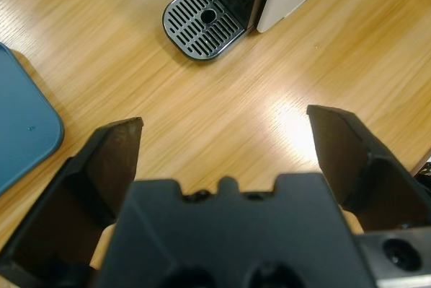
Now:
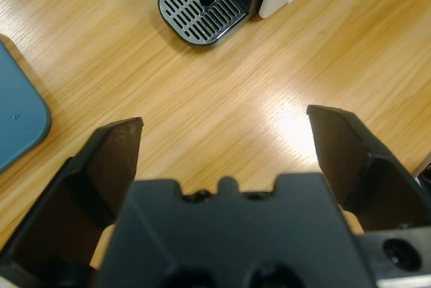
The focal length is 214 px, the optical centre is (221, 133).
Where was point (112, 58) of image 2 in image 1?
[120, 72]
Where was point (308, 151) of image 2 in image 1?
[309, 155]
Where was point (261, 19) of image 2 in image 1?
[259, 33]
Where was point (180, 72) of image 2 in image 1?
[184, 84]
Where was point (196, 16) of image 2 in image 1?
[198, 33]
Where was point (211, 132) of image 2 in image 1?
[213, 140]
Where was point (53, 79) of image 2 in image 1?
[65, 92]
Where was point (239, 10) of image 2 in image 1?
[238, 26]
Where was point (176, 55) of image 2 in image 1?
[180, 68]
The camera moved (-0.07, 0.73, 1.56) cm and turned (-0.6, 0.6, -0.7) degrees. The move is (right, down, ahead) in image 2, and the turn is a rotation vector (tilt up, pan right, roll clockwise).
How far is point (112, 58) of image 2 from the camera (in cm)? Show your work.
In image 1: (120, 72)
Lens distortion: small
Corrected for the turn = (120, 72) rotated by (0.6, -0.6, 0.7) degrees = (118, 68)
Parallax in y = 68 - 58 = 10 px
Pixels from centre = 68 - 133 = -65 px
Depth = (focal length · move down - pixels from centre · move ahead) / parallax = (214 · 0.73 - (-65) · 1.56) / 10 = (156.22 - (-101.4)) / 10 = 257.62 / 10 = 25.8 cm
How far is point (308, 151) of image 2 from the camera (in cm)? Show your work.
In image 1: (309, 155)
Lens distortion: small
Corrected for the turn = (309, 155) rotated by (0.6, -0.6, 0.7) degrees = (306, 154)
Parallax in y = 154 - 151 = 3 px, too small to triangulate
Depth by eye ≈ 26.6 cm
